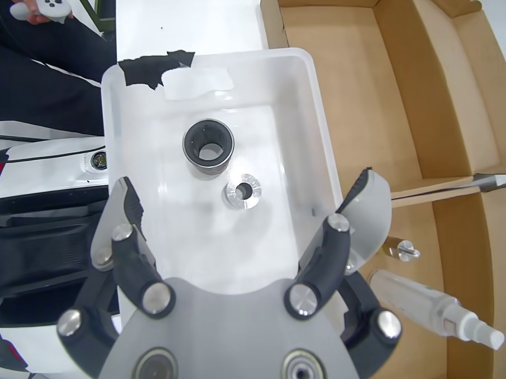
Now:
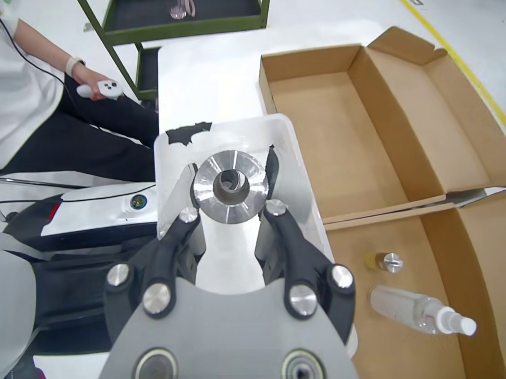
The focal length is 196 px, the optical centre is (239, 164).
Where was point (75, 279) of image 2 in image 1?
[36, 245]
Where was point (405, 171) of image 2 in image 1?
[427, 143]
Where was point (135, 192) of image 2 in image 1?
[97, 149]
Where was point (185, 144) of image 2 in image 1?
[152, 87]
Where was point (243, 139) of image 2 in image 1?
[239, 85]
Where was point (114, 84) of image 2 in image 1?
[58, 0]
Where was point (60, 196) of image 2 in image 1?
[6, 151]
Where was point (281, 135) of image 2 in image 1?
[294, 81]
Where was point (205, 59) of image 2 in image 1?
out of view
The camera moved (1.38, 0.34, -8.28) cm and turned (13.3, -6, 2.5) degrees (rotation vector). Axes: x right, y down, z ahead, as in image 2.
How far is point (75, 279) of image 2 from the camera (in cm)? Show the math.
Same point in image 1: (36, 245)
Lens distortion: too large to triangulate
Depth by eye ≈ 53.8 cm
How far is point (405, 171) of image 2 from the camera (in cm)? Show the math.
Same point in image 1: (427, 143)
Lens distortion: too large to triangulate
Depth by eye ≈ 31.9 cm
